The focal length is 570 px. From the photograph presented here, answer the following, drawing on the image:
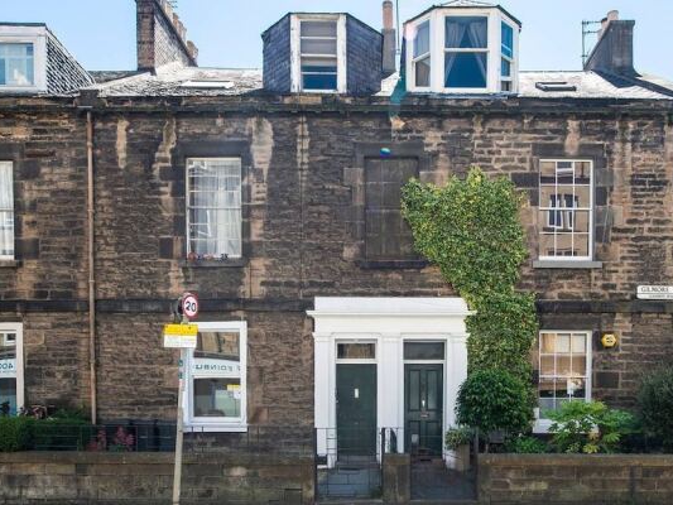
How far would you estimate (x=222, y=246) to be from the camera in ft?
41.3

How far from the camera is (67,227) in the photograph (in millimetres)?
12459

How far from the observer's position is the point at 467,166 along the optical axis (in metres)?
12.2

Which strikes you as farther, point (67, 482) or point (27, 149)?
point (27, 149)

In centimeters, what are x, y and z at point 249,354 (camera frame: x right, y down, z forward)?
(-184, 215, 1218)

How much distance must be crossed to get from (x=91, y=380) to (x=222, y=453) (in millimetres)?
3811

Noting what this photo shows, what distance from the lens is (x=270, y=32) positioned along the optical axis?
13371mm

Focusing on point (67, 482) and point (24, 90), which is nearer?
point (67, 482)

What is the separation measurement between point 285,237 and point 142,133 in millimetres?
3812

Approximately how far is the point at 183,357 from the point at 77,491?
3.34m

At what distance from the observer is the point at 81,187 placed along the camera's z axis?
491 inches

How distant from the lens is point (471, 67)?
12683 mm

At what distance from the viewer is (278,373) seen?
12139 mm

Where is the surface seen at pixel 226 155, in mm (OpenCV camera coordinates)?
(-2344, -2067, 12326)

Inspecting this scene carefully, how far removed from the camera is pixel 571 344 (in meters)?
12.2

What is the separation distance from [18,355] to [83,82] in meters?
6.95

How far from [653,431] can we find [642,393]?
2.42ft

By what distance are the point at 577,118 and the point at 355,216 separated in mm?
5195

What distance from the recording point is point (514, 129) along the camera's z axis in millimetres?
12079

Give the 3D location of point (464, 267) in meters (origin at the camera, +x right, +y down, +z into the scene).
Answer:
(2.67, 0.30, 11.85)

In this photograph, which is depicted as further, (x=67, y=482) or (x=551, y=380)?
(x=551, y=380)
